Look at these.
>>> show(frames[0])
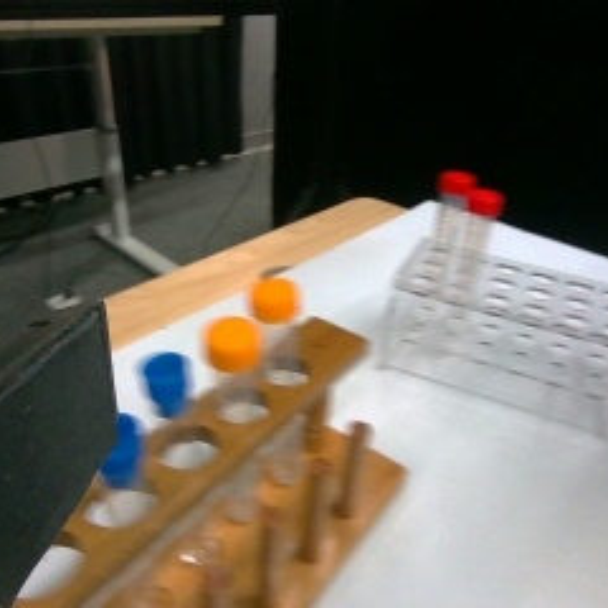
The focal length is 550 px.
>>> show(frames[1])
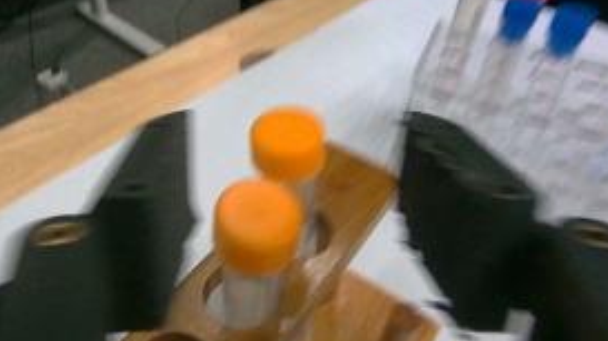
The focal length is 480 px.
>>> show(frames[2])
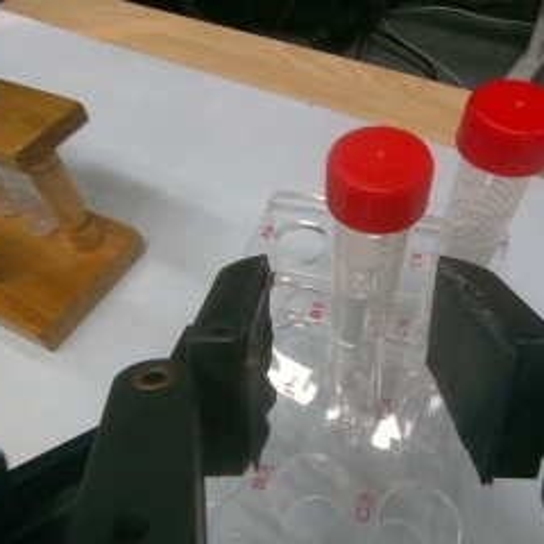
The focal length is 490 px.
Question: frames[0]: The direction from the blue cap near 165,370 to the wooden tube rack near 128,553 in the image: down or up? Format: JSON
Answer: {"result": "down"}

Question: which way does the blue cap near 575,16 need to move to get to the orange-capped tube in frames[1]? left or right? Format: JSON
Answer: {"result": "left"}

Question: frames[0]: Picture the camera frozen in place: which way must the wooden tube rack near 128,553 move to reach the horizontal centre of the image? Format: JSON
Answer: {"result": "right"}

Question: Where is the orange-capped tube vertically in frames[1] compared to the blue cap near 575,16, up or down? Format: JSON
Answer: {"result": "down"}

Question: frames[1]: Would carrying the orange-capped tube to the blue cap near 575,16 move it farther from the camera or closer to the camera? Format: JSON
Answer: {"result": "farther"}

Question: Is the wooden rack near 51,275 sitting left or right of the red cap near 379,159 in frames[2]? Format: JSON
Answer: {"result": "left"}

